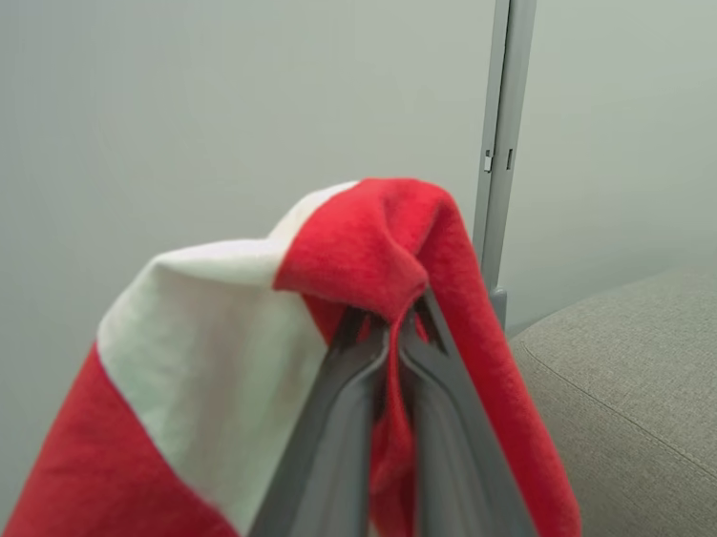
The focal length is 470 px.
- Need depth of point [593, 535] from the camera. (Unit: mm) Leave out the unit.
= 430
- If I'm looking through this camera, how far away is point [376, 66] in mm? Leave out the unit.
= 595
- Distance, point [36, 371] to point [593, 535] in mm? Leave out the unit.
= 606
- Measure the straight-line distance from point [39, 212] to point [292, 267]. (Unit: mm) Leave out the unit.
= 503
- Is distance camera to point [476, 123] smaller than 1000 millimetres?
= yes
